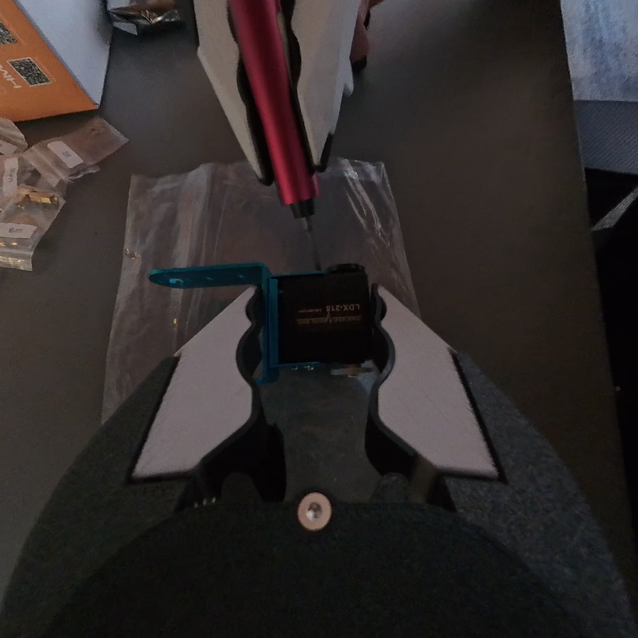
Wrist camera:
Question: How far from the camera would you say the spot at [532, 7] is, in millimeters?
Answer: Roughly 239 millimeters from the viewpoint.

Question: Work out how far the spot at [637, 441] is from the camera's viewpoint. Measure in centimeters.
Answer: 15.9 centimeters, roughly.

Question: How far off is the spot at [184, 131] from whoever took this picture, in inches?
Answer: The spot at [184, 131] sits about 8.7 inches away.

